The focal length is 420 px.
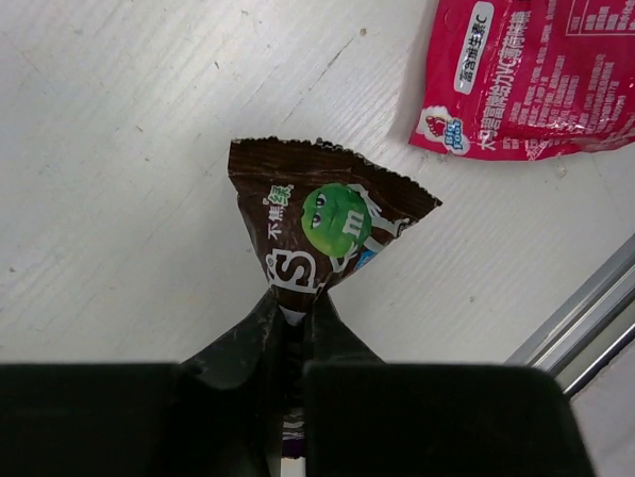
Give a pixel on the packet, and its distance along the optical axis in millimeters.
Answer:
[323, 229], 112 millimeters

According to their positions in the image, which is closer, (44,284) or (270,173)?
(270,173)

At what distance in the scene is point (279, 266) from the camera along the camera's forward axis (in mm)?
114

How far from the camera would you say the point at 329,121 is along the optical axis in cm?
15.5

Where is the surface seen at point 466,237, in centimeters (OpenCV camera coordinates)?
(6.4, 0.0, 18.0)

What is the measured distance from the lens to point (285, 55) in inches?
5.76

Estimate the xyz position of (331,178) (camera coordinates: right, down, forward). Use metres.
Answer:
(0.004, -0.016, 0.114)

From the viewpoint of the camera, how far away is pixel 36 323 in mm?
158

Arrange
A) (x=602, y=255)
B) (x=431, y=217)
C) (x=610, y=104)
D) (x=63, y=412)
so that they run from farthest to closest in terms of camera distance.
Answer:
(x=602, y=255), (x=431, y=217), (x=610, y=104), (x=63, y=412)

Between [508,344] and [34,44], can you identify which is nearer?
[34,44]

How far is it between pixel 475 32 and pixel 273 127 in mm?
80

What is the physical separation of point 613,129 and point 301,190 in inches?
4.45

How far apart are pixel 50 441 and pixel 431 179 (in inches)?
6.24

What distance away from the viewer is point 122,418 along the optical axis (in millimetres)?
31

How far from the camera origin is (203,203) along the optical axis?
156 millimetres

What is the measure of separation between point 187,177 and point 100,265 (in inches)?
1.88

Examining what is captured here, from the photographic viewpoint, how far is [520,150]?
155mm

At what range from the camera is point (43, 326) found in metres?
0.16
